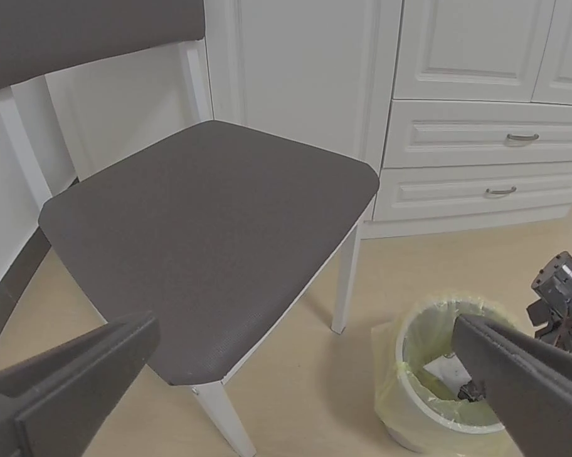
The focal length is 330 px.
Q: The spot at (x=166, y=128) is less than 20 in from camera, true?
A: Nope.
Q: Find the depth of the spot at (x=51, y=317). Answer in a sentence.
A: The camera's distance to the spot at (x=51, y=317) comes out to 30.0 in.
Q: Tell me the distance from the viewpoint to the spot at (x=152, y=379). Answer in a sentence.
A: The camera is separated from the spot at (x=152, y=379) by 26.4 in.
Q: I need to know which of the spot at (x=75, y=317) and the spot at (x=211, y=128) is farther from the camera. Answer in a sentence.
A: Of the pair the spot at (x=75, y=317) and the spot at (x=211, y=128), the one farther out is the spot at (x=75, y=317).
